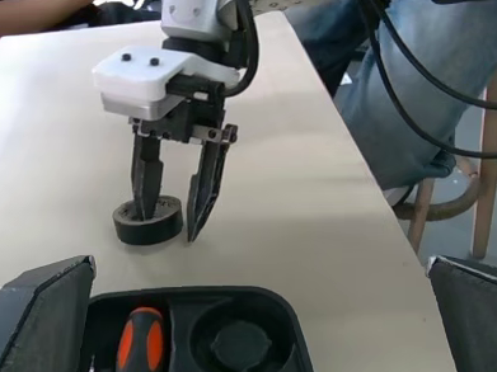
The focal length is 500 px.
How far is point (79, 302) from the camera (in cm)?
9.6
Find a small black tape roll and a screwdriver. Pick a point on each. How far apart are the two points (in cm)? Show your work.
Small black tape roll: pixel (164, 226), depth ≈ 35.6 cm
Screwdriver: pixel (139, 366), depth ≈ 26.5 cm
Difference across the image ≈ 7.8 cm
Depth difference = 35.6 − 26.5 = 9.1 cm
Total distance = √(difference across the image² + depth difference²) = √(7.8² + 9.1²) = 12.0 cm
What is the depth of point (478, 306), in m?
0.086
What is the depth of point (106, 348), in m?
0.277
